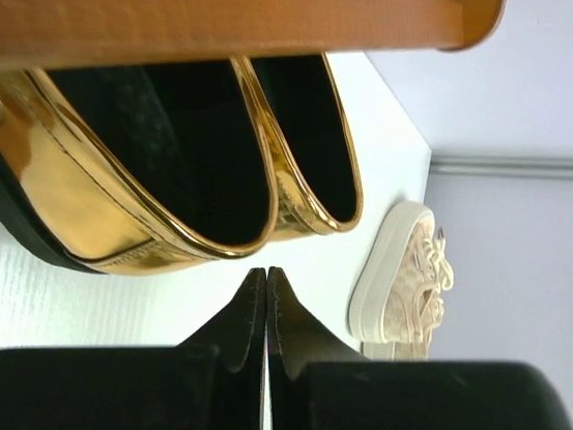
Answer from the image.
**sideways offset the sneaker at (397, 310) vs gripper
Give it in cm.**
16.9 cm right.

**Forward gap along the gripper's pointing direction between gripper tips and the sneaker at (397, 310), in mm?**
170 mm.

